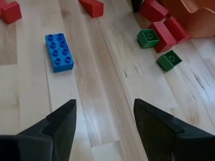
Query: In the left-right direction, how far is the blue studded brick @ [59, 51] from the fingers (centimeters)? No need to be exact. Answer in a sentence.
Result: With respect to the gripper tips, the lateral displacement of the blue studded brick @ [59, 51] is 6 cm left.
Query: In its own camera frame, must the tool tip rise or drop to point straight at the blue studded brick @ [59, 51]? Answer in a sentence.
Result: In the wrist camera frame, the gripper points at the blue studded brick @ [59, 51] by going up.
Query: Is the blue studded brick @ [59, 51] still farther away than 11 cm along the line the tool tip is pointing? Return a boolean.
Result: true
